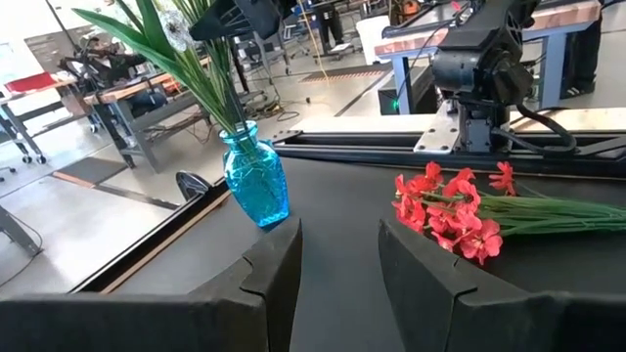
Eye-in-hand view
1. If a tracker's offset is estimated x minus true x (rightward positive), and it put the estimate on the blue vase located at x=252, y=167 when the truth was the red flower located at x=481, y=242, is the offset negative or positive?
Negative.
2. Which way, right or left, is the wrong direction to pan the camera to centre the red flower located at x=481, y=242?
Left.
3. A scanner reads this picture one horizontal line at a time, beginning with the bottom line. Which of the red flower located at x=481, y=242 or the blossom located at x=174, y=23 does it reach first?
The red flower.
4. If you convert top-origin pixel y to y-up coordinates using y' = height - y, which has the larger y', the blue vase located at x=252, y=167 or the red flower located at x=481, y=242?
The blue vase.
